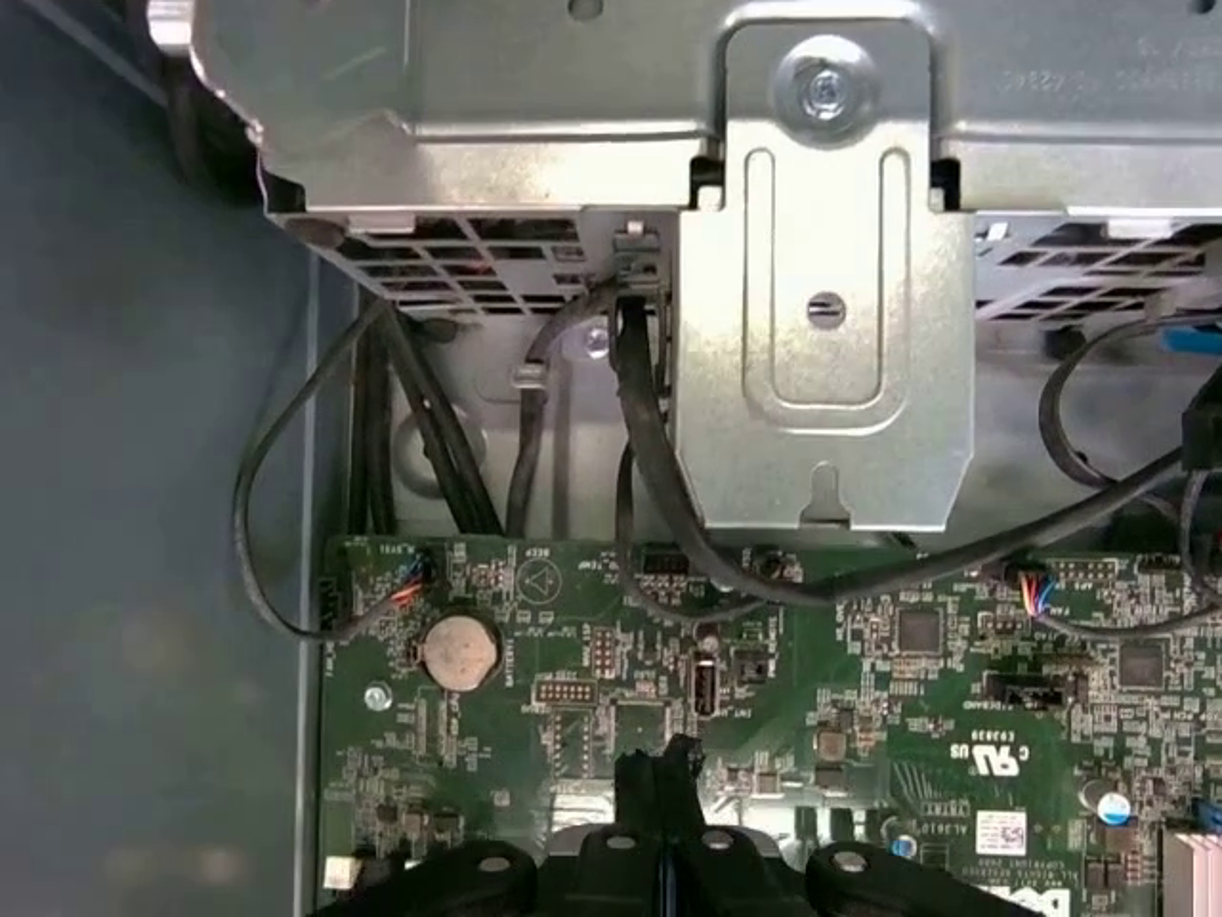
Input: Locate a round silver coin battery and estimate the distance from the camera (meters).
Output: (461, 656), 0.203 meters
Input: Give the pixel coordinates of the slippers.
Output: I can't see the slippers here.
